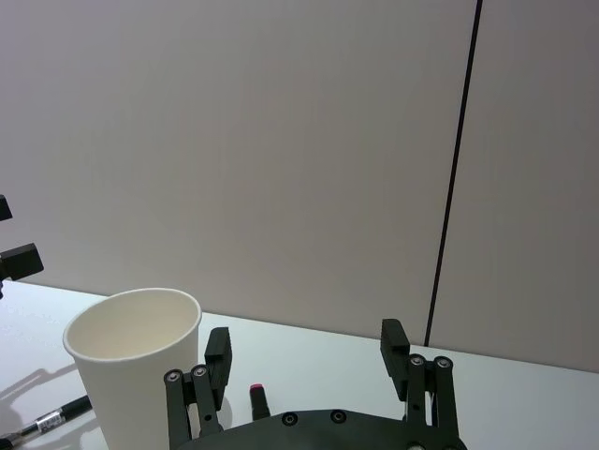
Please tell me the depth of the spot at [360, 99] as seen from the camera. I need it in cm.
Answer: 33.9
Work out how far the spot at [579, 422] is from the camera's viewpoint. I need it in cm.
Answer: 32.8
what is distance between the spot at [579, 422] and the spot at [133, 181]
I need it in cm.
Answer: 51.6
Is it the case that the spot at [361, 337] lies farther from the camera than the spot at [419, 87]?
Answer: Yes.
